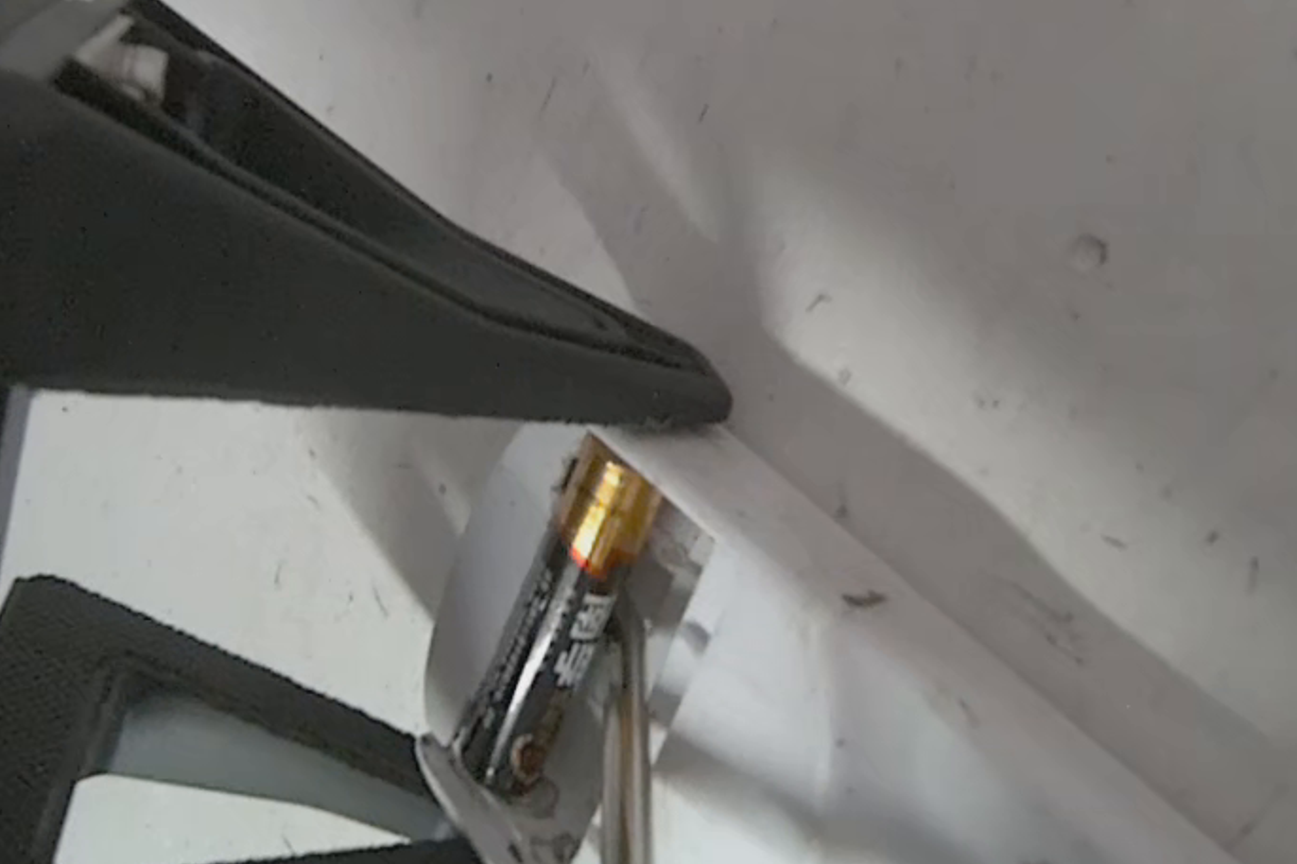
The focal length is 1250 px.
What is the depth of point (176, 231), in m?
0.099
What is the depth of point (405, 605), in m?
0.181
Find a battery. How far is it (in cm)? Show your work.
Location: (604, 518)
Endpoints: (486, 787), (624, 465)
Span in pixels = sqrt((624 - 486)**2 + (787 - 465)**2) = 350 px
True span ~ 4.1 cm
Distance = focal length * true span / span in pixels = 1250 * 4.1 / 350 = 14.6 cm
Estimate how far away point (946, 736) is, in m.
0.115
